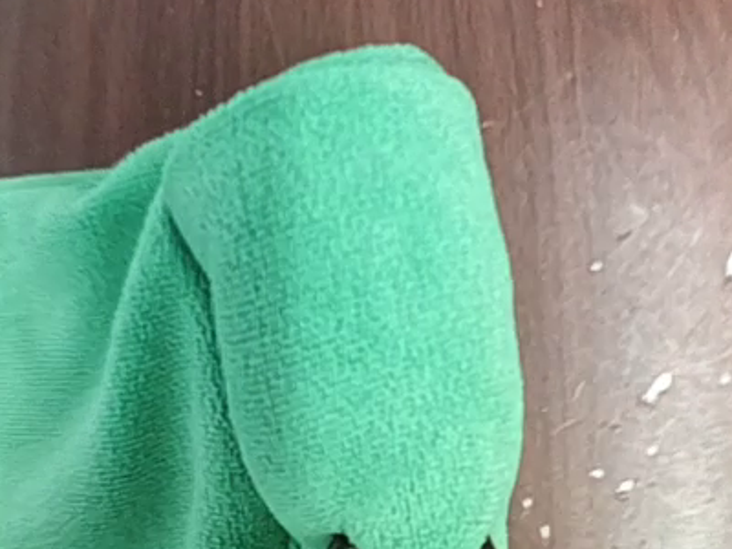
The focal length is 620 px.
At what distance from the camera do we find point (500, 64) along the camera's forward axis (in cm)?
13.2

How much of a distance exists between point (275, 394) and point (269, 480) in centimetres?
1.2

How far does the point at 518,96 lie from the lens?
0.428 feet

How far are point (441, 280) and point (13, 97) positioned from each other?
0.142m

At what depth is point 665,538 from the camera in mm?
117

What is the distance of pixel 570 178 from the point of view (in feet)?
0.417

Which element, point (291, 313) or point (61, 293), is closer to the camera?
point (291, 313)

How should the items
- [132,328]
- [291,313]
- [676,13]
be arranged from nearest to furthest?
[291,313]
[132,328]
[676,13]

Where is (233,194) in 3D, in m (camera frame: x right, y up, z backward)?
(-0.017, 0.010, -0.078)

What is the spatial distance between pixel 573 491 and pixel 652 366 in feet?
0.103

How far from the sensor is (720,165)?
0.402ft

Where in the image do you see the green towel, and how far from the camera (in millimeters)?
[333,313], 74 millimeters

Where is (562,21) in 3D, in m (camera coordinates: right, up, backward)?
(0.046, 0.059, -0.131)

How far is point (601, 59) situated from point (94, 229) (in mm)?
121

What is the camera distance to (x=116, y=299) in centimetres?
12.5

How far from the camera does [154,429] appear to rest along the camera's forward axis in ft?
0.360

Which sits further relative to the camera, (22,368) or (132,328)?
(22,368)

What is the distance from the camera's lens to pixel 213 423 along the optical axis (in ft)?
0.315
